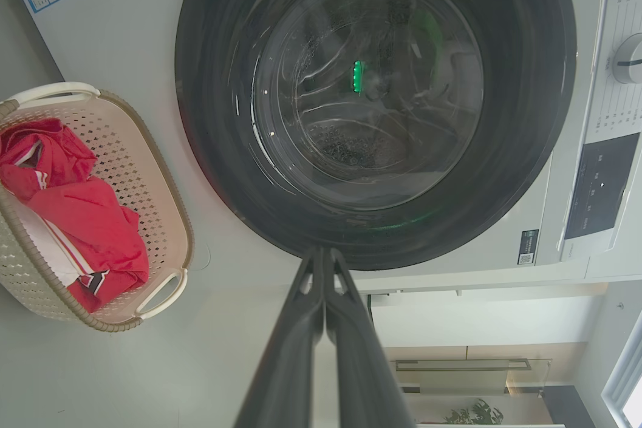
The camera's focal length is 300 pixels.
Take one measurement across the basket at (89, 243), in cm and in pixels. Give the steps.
Actual size ≈ 27.9 cm
Opposite edges: (6, 100), (137, 324)
Apparent size = √((137 - 6)² + (324 - 100)²) = 259 px
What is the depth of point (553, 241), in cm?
47.2
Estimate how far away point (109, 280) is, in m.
0.403
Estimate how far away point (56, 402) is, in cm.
39.2
